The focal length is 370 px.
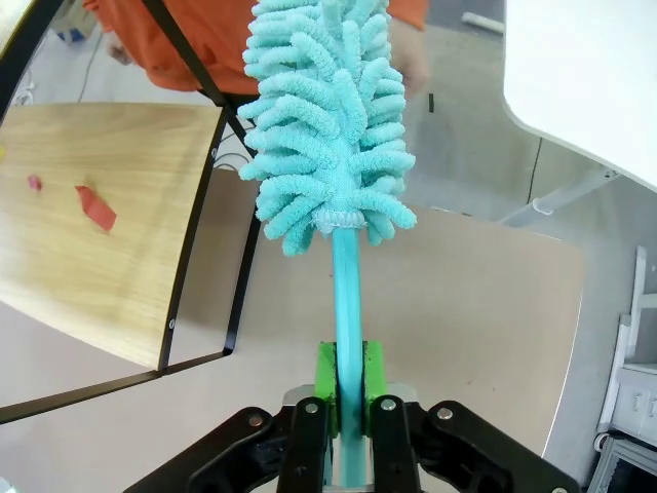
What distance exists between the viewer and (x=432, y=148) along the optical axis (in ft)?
4.263

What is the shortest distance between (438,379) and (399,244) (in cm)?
15.5

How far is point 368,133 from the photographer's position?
127 millimetres

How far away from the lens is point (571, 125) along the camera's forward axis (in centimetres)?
41.3

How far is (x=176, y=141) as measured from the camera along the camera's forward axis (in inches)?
10.11

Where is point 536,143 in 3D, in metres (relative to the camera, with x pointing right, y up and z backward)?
(0.842, 0.450, -1.277)

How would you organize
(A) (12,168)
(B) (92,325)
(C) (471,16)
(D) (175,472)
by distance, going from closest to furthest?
(D) (175,472)
(B) (92,325)
(A) (12,168)
(C) (471,16)

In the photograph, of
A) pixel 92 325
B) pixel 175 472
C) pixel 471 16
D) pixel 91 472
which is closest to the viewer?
pixel 175 472

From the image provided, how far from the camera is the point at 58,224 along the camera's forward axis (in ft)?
0.844

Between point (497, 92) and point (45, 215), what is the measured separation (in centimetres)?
156.1

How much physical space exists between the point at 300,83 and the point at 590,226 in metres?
1.511

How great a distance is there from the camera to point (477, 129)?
1.300m

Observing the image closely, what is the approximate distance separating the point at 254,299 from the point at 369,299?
0.126 m

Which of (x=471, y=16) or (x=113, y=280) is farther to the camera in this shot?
(x=471, y=16)

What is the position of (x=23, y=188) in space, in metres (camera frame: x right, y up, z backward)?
(-0.291, 0.064, -0.265)

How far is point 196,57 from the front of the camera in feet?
0.649

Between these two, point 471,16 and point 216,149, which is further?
point 471,16

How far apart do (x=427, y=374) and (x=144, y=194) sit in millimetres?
329

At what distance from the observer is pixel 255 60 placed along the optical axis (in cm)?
13.1

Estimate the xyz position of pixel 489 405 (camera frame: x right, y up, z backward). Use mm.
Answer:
(185, -171, -372)

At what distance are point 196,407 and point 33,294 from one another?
8.89 inches

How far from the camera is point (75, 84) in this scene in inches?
58.34

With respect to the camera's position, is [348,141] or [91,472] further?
[91,472]
